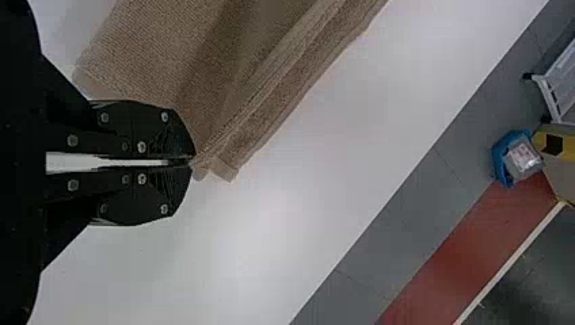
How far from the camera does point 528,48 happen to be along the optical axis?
1.546 metres

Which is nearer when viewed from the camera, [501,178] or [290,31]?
[290,31]

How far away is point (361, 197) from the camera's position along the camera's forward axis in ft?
1.190

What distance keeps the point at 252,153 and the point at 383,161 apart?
163 mm

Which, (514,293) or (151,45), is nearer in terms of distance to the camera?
(151,45)

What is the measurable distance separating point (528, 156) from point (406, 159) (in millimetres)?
1763

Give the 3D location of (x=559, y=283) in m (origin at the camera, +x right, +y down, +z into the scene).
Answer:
(2.543, 1.167, 2.785)

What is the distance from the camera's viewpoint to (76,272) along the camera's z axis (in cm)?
26.8

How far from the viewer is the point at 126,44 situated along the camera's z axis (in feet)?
0.729

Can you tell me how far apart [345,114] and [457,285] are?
236.3 cm

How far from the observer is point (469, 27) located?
33.5 centimetres

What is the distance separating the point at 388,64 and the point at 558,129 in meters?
2.048

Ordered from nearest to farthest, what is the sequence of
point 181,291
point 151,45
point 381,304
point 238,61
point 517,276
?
point 151,45 < point 238,61 < point 181,291 < point 381,304 < point 517,276

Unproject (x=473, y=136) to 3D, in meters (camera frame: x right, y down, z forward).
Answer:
(1.022, -0.142, 1.642)

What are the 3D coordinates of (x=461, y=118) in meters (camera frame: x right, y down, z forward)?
(0.906, -0.228, 1.560)

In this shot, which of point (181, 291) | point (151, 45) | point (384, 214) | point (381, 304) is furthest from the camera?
point (381, 304)

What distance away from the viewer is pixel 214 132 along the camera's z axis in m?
0.270

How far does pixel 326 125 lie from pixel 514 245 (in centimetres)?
263.7

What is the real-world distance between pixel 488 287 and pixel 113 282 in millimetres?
2820

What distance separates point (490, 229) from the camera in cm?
204.3

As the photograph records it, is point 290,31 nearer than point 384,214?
Yes

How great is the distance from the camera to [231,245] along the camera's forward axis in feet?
1.046

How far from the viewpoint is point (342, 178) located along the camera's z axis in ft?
1.124
